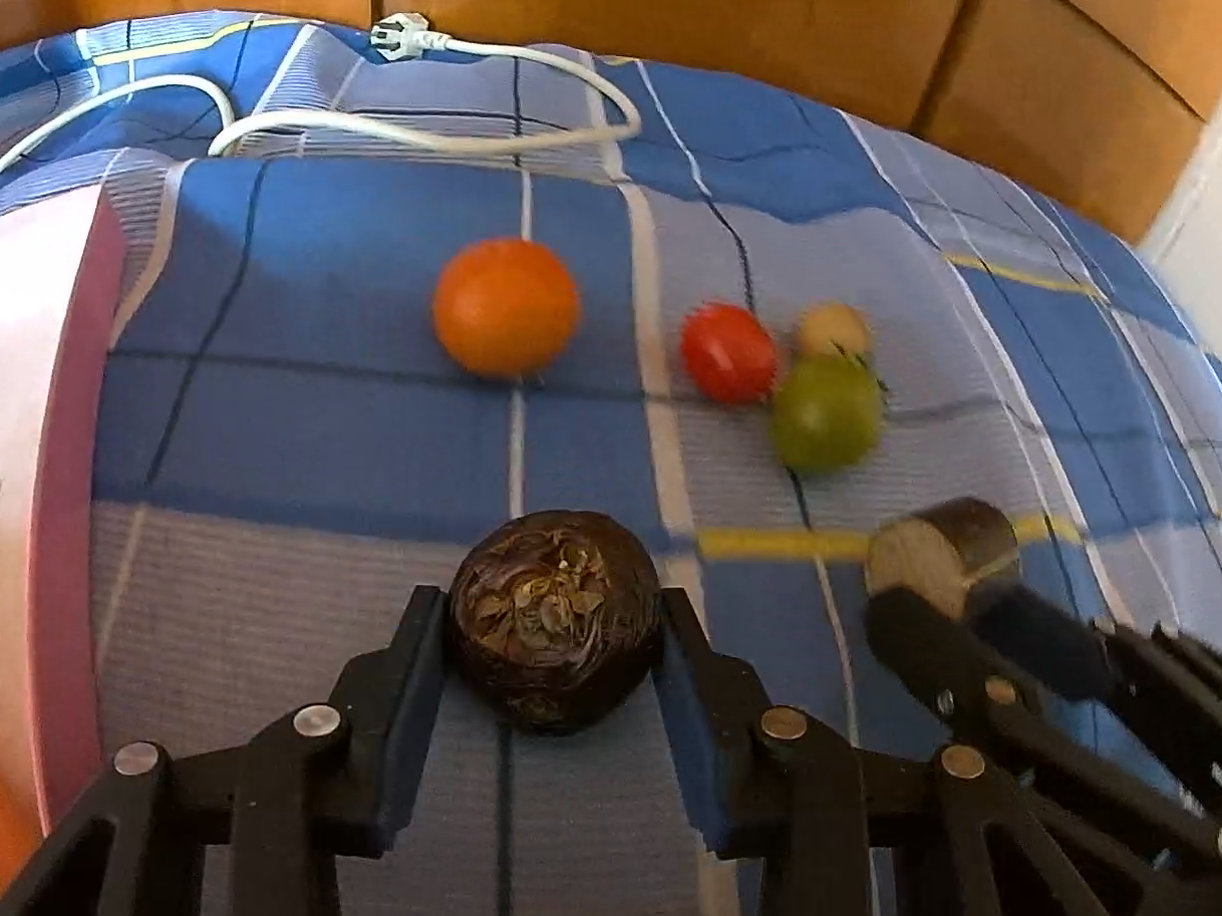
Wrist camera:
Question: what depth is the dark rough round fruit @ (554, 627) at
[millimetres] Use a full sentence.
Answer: The dark rough round fruit @ (554, 627) sits 99mm from the camera.

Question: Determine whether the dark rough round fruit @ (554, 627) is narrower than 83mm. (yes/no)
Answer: yes

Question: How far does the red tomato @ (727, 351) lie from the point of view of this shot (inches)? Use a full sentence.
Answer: The depth of the red tomato @ (727, 351) is 6.4in.

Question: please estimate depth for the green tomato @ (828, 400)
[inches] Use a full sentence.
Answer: The green tomato @ (828, 400) sits 5.8in from the camera.

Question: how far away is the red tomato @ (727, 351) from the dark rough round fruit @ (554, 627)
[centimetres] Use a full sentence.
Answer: A straight line from the dark rough round fruit @ (554, 627) to the red tomato @ (727, 351) would be 9.7cm long.

